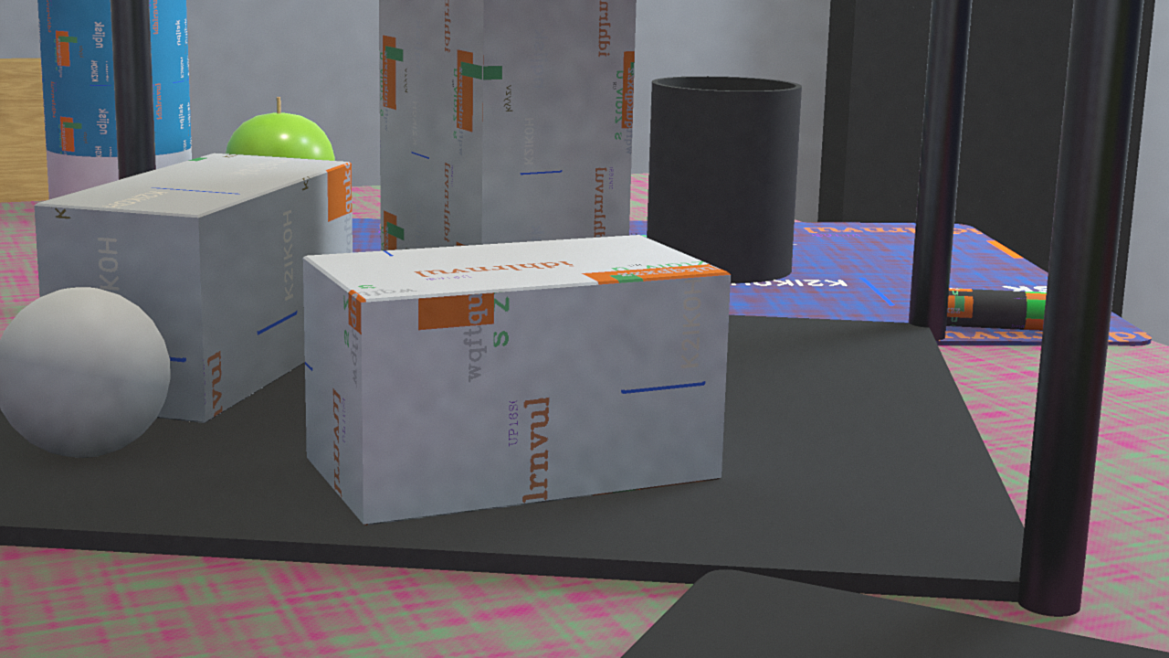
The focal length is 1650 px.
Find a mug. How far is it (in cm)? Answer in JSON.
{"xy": [725, 172], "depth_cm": 85.3}
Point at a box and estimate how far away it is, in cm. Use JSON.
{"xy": [205, 263], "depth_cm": 58.3}
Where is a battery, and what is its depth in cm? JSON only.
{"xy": [995, 309], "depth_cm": 77.5}
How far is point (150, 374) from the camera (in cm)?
53.9
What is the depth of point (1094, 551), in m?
0.516
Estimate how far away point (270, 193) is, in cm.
62.9
